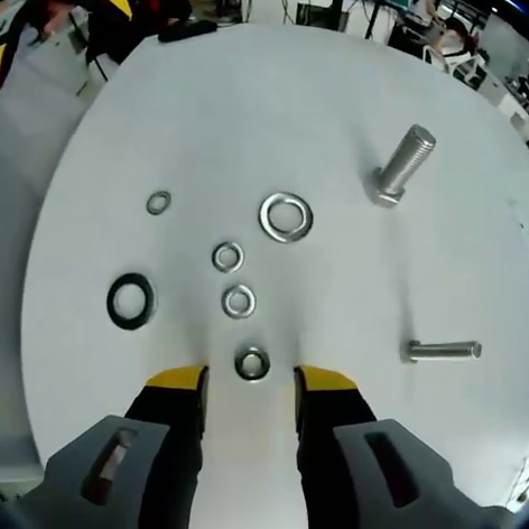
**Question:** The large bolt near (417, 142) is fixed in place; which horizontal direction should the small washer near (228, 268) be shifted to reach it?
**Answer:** right

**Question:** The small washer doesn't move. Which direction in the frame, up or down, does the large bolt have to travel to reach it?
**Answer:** down

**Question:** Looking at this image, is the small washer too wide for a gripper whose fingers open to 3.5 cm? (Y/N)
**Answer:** N

